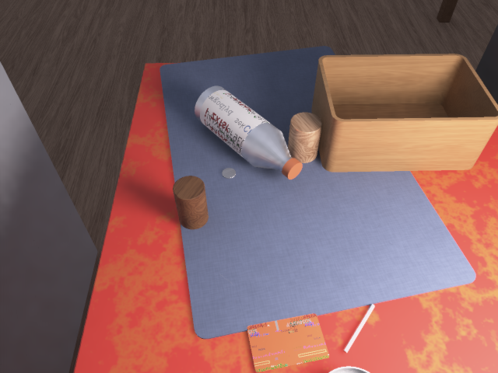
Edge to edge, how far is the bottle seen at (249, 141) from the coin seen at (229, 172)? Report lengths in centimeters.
around 2 centimetres
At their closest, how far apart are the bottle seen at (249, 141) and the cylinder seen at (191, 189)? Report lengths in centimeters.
around 10 centimetres
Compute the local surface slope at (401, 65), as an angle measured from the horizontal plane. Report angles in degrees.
around 90°
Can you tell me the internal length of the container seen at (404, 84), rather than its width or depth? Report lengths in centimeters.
around 23 centimetres
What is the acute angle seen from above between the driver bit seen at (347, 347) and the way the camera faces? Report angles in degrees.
around 37°
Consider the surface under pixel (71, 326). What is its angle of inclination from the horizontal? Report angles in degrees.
around 90°
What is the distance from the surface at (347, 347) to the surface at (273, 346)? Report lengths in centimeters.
around 8 centimetres
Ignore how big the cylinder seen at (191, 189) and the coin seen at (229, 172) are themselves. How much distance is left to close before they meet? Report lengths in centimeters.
around 7 centimetres
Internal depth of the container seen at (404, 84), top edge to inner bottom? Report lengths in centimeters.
around 10 centimetres
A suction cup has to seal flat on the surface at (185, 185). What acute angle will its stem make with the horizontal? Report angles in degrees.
around 90°
